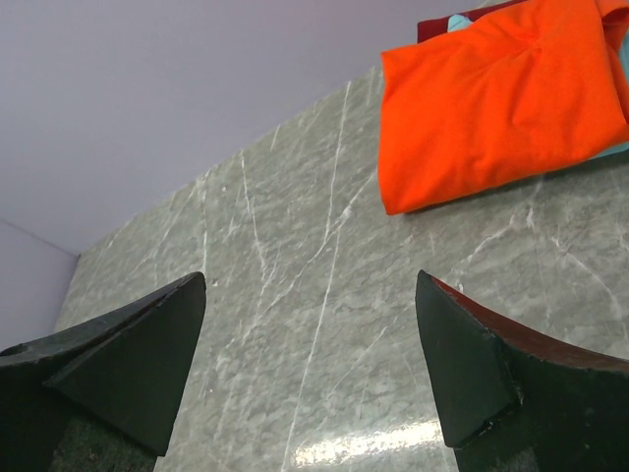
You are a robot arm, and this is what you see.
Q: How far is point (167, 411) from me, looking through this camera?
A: 115 mm.
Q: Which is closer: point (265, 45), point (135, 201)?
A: Point (265, 45).
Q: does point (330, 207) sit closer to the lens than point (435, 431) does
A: No.
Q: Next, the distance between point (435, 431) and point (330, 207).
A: 296 mm.
